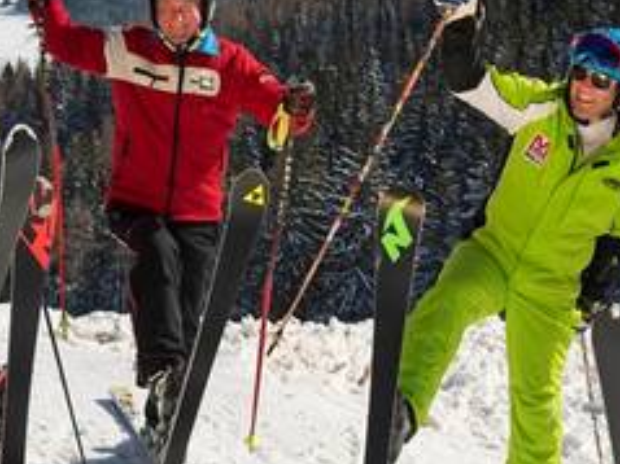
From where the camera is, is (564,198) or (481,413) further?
(481,413)

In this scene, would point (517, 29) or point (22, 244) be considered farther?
point (517, 29)

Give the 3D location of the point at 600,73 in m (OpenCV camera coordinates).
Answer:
(1.27, -0.71, 5.93)

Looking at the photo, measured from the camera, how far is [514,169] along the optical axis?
6.14m

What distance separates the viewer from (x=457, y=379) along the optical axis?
368 inches

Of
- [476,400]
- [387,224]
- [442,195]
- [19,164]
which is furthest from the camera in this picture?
[442,195]

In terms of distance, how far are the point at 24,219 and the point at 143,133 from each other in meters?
1.67

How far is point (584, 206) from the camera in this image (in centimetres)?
600

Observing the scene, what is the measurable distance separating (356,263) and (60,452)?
133ft

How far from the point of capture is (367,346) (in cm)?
1012

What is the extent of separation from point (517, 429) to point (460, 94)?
157 centimetres

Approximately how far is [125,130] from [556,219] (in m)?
2.35

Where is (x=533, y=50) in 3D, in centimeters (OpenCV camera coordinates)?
(985, -816, 5946)

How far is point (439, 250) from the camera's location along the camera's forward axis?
152 feet

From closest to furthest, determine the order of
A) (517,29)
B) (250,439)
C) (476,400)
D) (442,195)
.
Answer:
1. (250,439)
2. (476,400)
3. (442,195)
4. (517,29)

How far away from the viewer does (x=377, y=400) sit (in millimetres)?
6051

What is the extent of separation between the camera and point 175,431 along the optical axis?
6.23m

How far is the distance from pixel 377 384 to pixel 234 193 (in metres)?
1.24

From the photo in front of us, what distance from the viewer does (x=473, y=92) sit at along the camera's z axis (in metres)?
6.26

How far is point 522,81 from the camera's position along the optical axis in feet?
20.4

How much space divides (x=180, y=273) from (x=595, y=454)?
121 inches

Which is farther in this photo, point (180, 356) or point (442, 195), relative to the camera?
point (442, 195)

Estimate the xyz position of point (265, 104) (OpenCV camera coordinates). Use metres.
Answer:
(-0.24, -0.66, 6.77)
